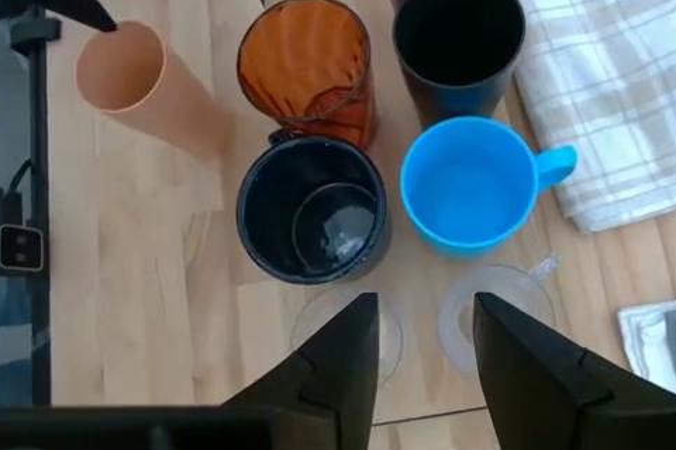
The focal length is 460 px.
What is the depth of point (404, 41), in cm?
28.3
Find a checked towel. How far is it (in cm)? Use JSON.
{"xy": [647, 90], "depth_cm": 38.4}
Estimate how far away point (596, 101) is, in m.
0.395
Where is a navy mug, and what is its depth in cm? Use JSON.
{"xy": [311, 207], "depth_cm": 39.0}
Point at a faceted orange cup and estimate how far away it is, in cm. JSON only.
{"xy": [306, 68], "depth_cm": 34.5}
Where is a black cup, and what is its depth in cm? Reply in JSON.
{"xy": [457, 33], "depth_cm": 30.7}
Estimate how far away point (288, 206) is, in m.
0.364
